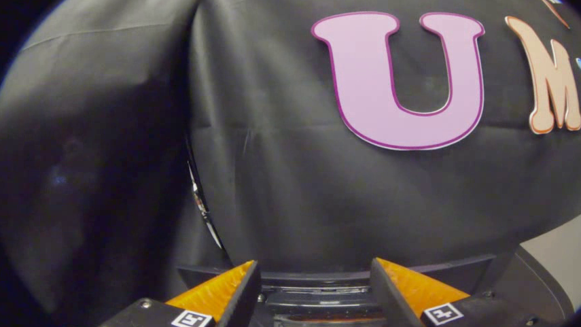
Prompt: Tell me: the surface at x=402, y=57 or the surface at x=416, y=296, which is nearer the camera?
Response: the surface at x=416, y=296

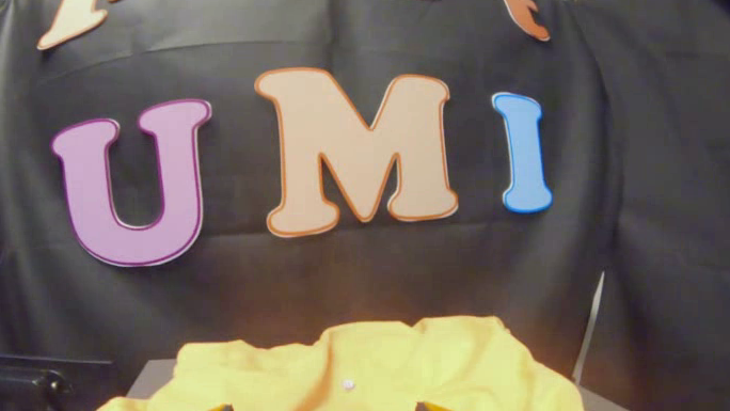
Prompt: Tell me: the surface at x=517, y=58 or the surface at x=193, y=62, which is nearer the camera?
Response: the surface at x=193, y=62

